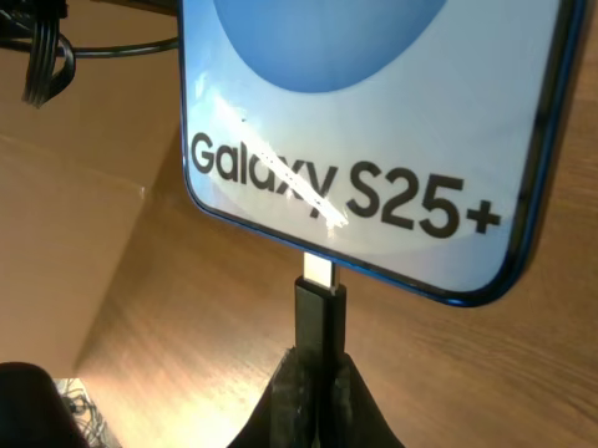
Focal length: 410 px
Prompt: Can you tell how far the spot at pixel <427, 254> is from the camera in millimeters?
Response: 61

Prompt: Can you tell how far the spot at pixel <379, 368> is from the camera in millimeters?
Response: 423

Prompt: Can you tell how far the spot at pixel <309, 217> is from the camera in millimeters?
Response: 75

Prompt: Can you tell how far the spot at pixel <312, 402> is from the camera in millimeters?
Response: 79

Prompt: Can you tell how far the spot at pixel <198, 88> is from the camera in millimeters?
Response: 86

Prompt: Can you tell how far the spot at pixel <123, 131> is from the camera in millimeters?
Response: 831

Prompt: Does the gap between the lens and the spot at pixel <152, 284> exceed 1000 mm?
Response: no

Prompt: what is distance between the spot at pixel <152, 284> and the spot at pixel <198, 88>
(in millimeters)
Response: 714

